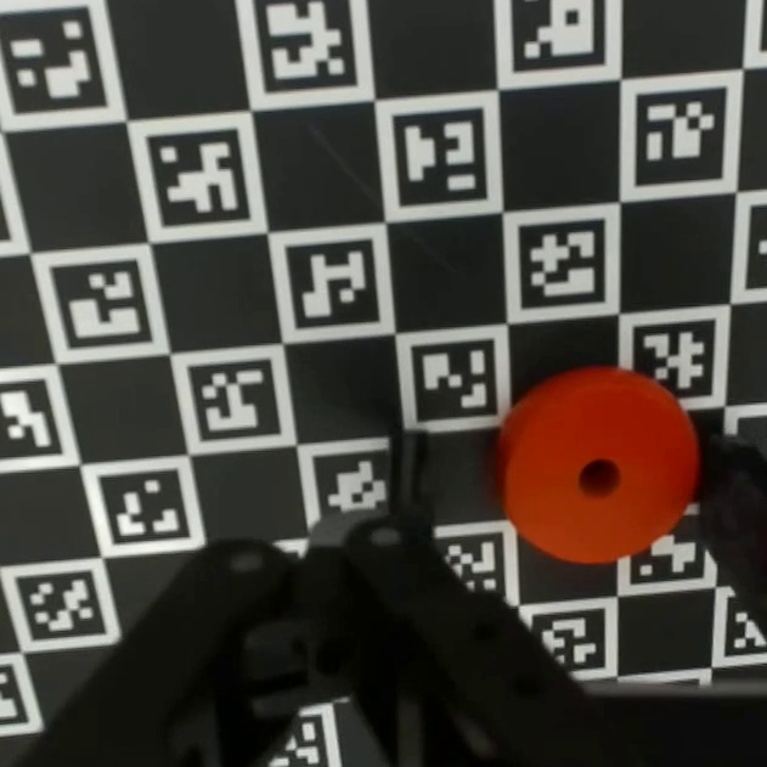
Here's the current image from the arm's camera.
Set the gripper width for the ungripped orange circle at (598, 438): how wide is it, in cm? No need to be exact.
4 centimeters.
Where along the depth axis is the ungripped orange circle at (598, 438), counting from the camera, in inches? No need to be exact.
6 inches.
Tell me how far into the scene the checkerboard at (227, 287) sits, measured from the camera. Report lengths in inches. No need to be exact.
6 inches.
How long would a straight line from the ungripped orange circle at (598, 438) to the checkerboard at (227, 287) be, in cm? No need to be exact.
7 centimeters.
